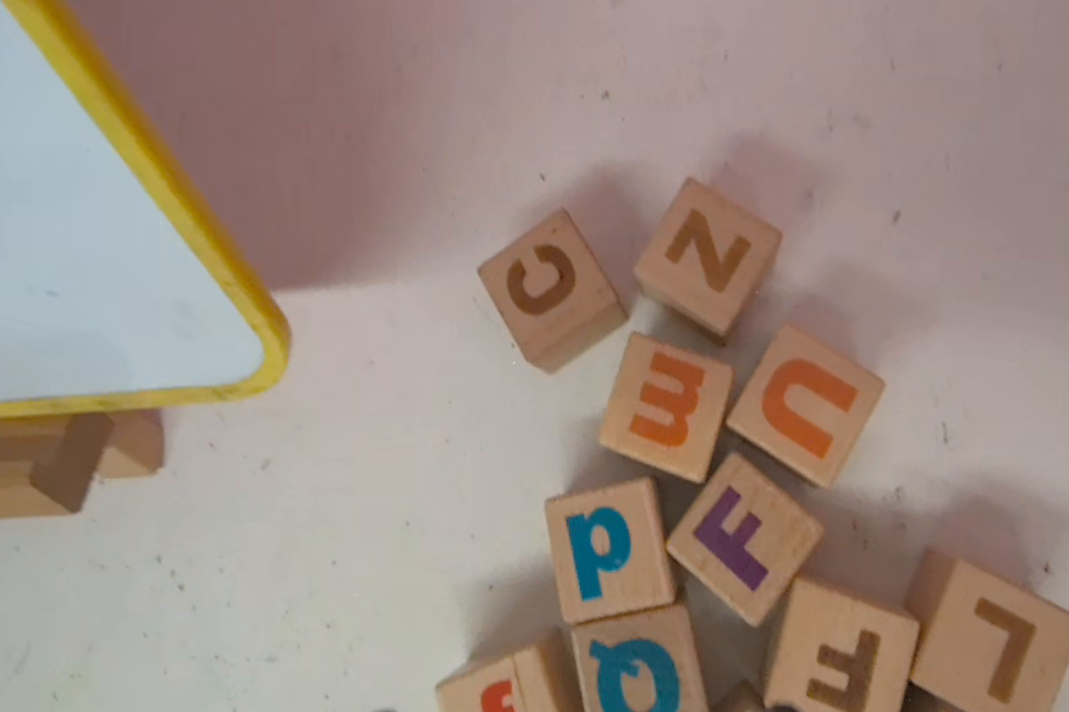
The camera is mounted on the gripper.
<question>If the photo were rotated a quarter turn counterclockwise, would the small light-wood cube seen at (811, 398) end up nearer the top or bottom?</question>
<answer>top</answer>
<question>If the camera swivels sideways, in which direction, right or left, is the small light-wood cube seen at (811, 398) lost before it is ever centred?</question>
<answer>left</answer>
